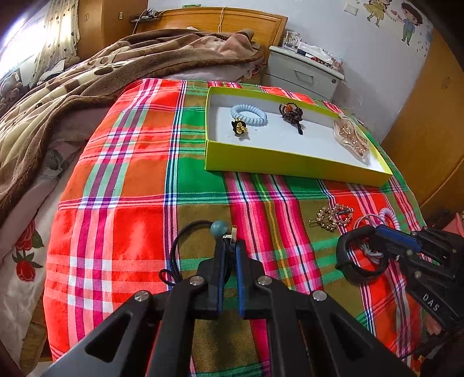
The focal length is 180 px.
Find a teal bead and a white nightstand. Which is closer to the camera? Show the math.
Teal bead: pixel (219, 228), depth ≈ 12.5 cm
White nightstand: pixel (290, 71), depth ≈ 69.5 cm
Depths: 12.5 < 69.5
Closer to the camera: teal bead
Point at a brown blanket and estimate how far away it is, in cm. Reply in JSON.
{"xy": [132, 62], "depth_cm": 32.2}
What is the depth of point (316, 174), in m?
0.18
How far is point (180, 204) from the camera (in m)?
0.14
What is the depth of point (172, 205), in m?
0.14
